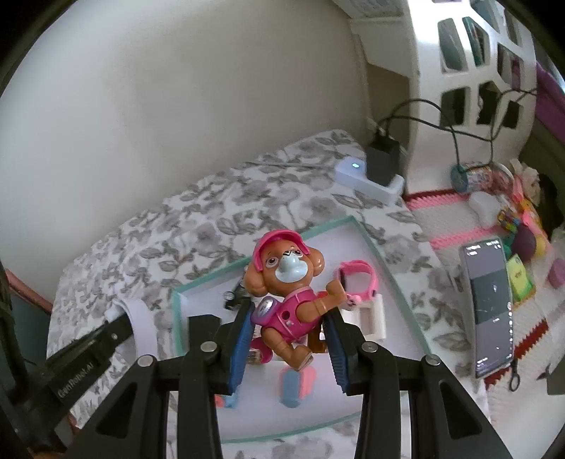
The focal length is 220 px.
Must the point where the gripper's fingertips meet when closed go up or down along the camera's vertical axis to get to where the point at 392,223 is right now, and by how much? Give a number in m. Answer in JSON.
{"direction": "up", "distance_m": 0.074}

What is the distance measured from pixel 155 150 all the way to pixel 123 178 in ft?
0.462

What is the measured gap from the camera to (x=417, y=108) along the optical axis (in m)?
0.199

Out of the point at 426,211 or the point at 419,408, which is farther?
the point at 426,211

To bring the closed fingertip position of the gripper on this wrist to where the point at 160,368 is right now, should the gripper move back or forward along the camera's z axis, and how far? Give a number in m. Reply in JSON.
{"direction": "back", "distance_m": 0.062}

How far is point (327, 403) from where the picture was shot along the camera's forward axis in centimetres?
19.6

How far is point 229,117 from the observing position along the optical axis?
434 mm

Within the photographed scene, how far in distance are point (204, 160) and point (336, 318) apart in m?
0.540

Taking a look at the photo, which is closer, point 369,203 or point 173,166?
point 369,203

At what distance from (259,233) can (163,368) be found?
0.973ft

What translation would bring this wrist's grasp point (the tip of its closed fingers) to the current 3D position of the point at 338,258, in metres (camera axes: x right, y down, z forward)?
(0.069, -0.024, 0.158)

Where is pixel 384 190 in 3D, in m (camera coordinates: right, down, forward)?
(0.149, -0.089, 0.300)

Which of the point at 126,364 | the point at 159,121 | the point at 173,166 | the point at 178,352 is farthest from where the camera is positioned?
the point at 173,166

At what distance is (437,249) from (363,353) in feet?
0.889

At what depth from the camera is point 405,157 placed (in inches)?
11.55

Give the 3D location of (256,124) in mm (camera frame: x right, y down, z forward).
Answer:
(-73, -301, 462)

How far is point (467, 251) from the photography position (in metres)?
0.181

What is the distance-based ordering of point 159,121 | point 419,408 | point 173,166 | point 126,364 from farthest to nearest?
point 173,166, point 159,121, point 126,364, point 419,408

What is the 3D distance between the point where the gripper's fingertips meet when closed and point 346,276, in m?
0.159

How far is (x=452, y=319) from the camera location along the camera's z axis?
20.1 cm

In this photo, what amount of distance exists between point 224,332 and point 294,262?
48mm

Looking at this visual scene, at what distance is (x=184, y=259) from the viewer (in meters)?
0.374

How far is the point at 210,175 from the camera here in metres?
0.501

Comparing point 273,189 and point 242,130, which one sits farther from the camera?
point 242,130

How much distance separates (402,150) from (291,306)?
1.077ft

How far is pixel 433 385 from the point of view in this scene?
0.166 feet

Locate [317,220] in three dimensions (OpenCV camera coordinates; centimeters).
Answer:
(4.8, -4.4, 33.6)
